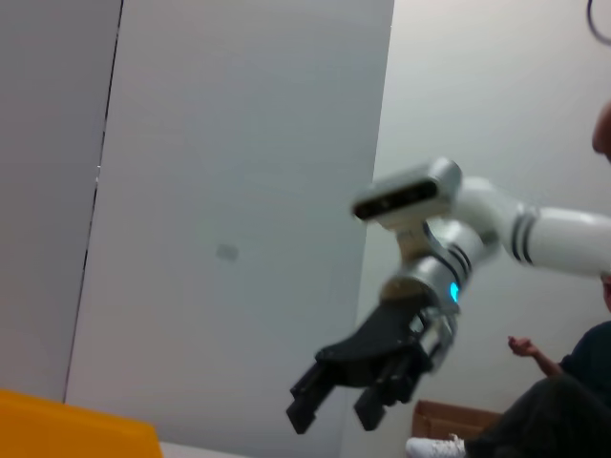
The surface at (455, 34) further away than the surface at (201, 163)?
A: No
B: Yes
B: Yes
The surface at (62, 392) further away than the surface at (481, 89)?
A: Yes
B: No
B: No
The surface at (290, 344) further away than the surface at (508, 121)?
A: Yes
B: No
B: No
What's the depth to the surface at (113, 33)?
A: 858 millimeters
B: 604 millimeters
A: 858 millimeters
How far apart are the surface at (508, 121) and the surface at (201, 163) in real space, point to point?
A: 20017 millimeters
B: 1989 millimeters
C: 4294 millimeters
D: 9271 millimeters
B: 1989 millimeters
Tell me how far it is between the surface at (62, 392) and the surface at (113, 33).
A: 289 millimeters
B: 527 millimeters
B: 527 millimeters
